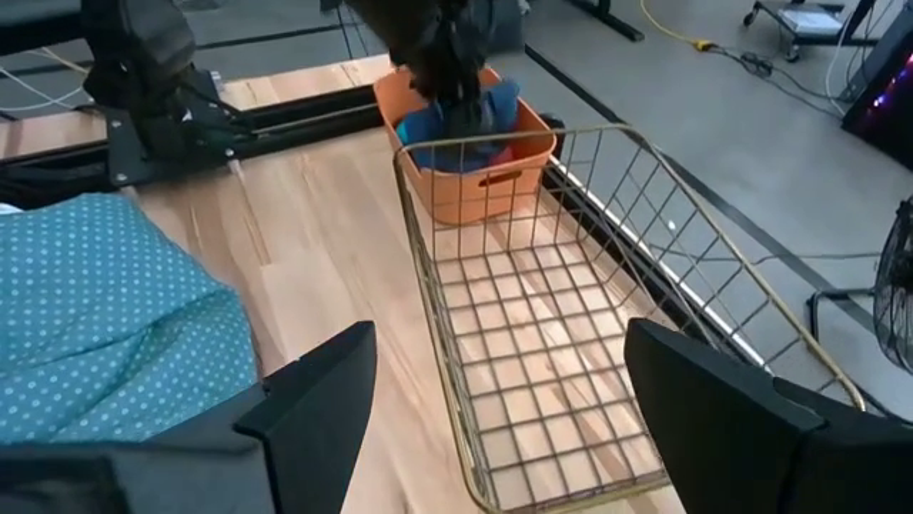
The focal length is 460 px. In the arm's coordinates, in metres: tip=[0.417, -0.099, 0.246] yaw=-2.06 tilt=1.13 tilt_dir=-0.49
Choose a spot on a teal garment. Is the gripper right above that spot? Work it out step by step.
Teal garment: at (100, 306)
Spot straight below the gripper: below the picture
Offset right in the picture ≈ -0.277 m
Offset up in the picture ≈ 0.143 m
Picture right, in the arm's axes = (cos(yaw), sin(yaw)) = (cos(-2.06), sin(-2.06)) = (-0.470, -0.883)
Picture up, in the arm's axes = (-sin(yaw), cos(yaw)) = (0.883, -0.470)
Move = offset right · picture right + offset up · picture up = -0.277 · (-0.470, -0.883) + 0.143 · (0.883, -0.470) = (0.256, 0.177) m
Goal = tip + move = (0.417, -0.099) + (0.256, 0.177) = (0.673, 0.078) m
Length of the move = √(0.256² + 0.177²) = 0.311 m
Lined up (within 0.02 m)? 0.311 ≥ 0.02, so no
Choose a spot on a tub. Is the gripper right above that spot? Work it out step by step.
Tub: at (464, 164)
Spot straight below the gripper: below the picture
Offset right in the picture ≈ -0.013 m
Offset up in the picture ≈ 0.320 m
Picture right, in the arm's axes = (cos(yaw), sin(yaw)) = (cos(-2.06), sin(-2.06)) = (-0.470, -0.883)
Picture up, in the arm's axes = (-sin(yaw), cos(yaw)) = (0.883, -0.470)
Move = offset right · picture right + offset up · picture up = -0.013 · (-0.470, -0.883) + 0.320 · (0.883, -0.470) = (0.289, -0.139) m
Goal = tip + move = (0.417, -0.099) + (0.289, -0.139) = (0.706, -0.238) m
Length of the move = √(0.289² + (-0.139)²) = 0.321 m
Lined up (within 0.02 m)? 0.321 ≥ 0.02, so no
